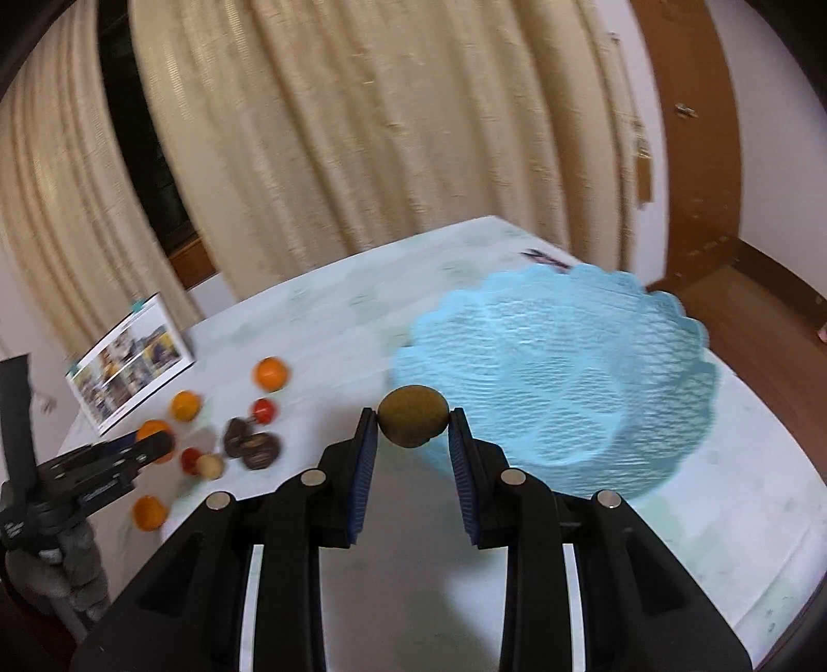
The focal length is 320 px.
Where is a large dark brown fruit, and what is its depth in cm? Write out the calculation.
Pixel: (412, 414)
Opposite edges: (397, 389), (428, 440)
Apparent size = sqrt((428 - 397)**2 + (440 - 389)**2) = 60 px
Real size ~ 2.4 cm
Depth = focal length * real size / apparent size = 320 * 2.4 / 60 = 12.8 cm
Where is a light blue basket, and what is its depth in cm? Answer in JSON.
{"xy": [587, 374], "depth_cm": 21.7}
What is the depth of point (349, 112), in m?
0.600
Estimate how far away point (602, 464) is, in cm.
15.6
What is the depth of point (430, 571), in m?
0.145
